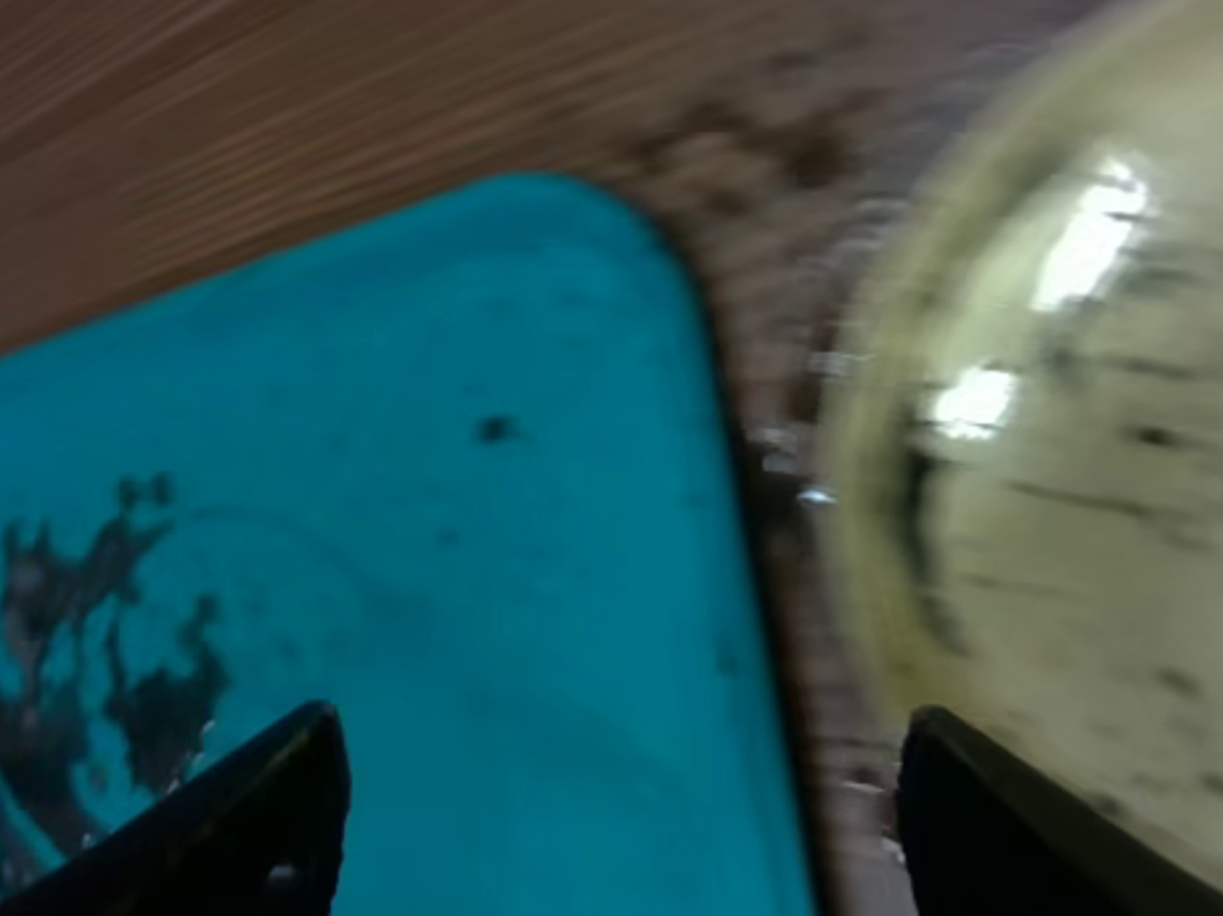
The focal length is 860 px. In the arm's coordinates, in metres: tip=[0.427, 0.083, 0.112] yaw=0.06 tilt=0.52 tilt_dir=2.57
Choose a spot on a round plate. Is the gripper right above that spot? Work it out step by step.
Round plate: at (1147, 430)
Going straight down, the gripper lands at: (835, 527)
Offset right in the picture ≈ 0.060 m
Offset up in the picture ≈ 0.027 m
Picture right, in the arm's axes = (cos(yaw), sin(yaw)) = (cos(0.06), sin(0.06)) = (0.998, 0.060)
Picture up, in the arm's axes = (-sin(yaw), cos(yaw)) = (-0.060, 0.998)
Move = offset right × picture right + offset up × picture up = 0.060 × (0.998, 0.060) + 0.027 × (-0.060, 0.998) = (0.058, 0.031) m
New position = tip + move = (0.427, 0.083) + (0.058, 0.031) = (0.485, 0.114) m
Distance to move = √(0.058² + 0.031²) = 0.066 m
Lined up (within 0.02 m)? 0.066 ≥ 0.02, so no
